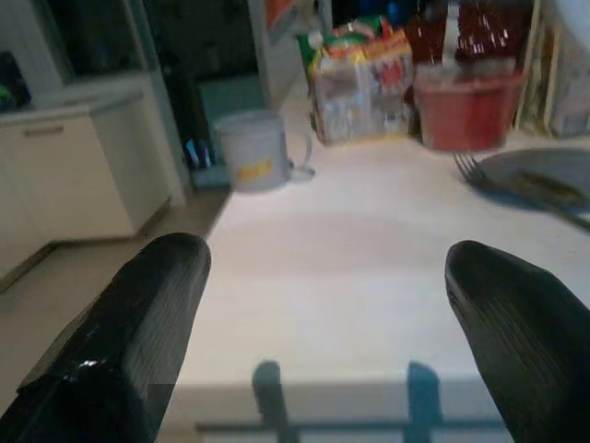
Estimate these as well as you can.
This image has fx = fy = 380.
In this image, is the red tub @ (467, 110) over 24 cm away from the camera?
Yep.
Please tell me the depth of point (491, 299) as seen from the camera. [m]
Approximately 0.077 m.
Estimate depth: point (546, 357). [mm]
I'd say 62 mm.
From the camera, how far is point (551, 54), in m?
Around 0.430 m.
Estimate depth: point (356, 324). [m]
Somewhere near 0.225 m.
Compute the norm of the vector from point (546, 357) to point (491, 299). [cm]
Around 1.7 cm, point to point.
